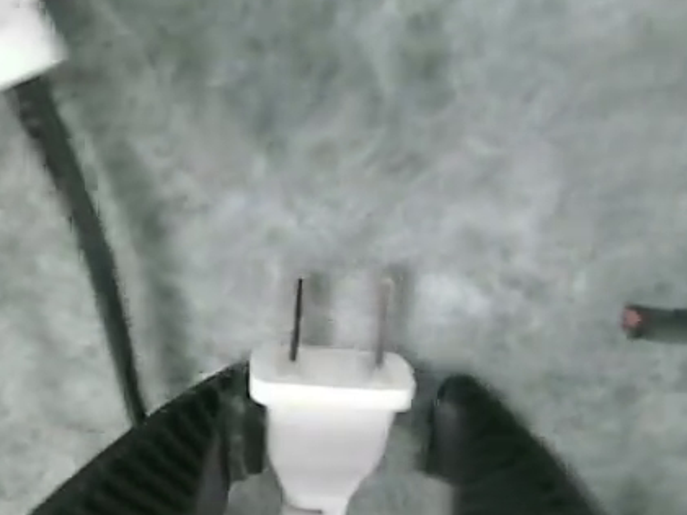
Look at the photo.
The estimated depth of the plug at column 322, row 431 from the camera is 11.7 cm.
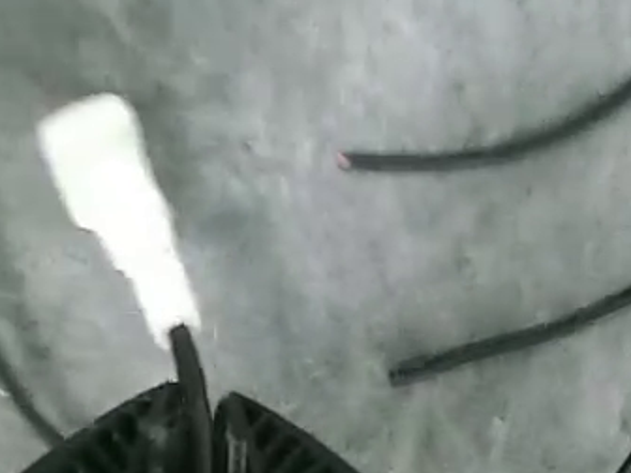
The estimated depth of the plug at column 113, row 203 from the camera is 15.2 cm.
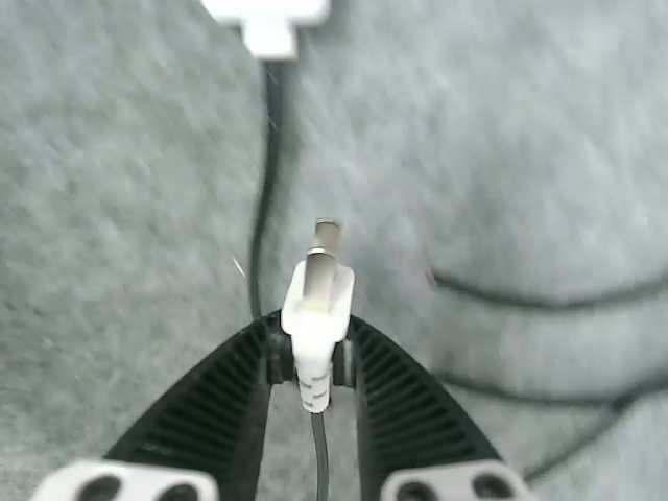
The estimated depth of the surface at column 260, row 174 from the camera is 14.1 cm.
